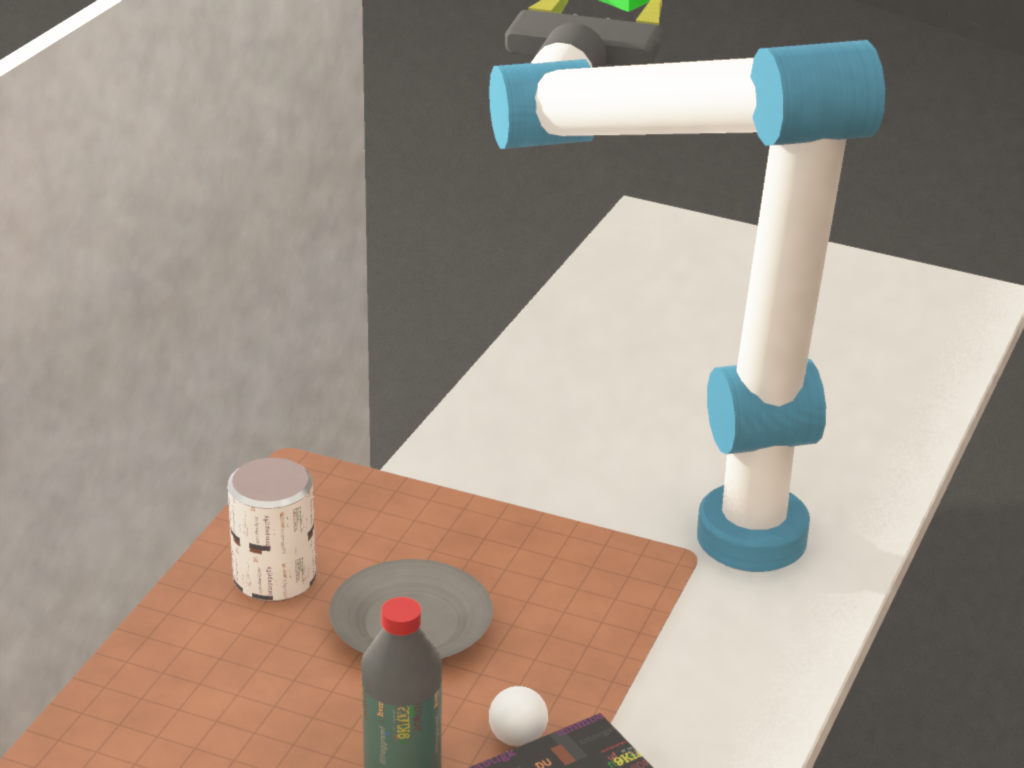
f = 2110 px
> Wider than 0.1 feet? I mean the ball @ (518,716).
Yes
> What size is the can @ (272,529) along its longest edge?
0.4 feet
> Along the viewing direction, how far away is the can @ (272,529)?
6.0 feet
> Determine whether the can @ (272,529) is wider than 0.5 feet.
No
